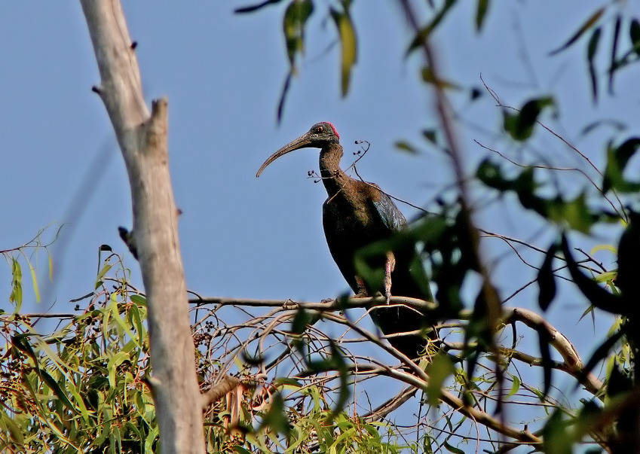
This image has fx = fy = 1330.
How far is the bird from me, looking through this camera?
2.64 m

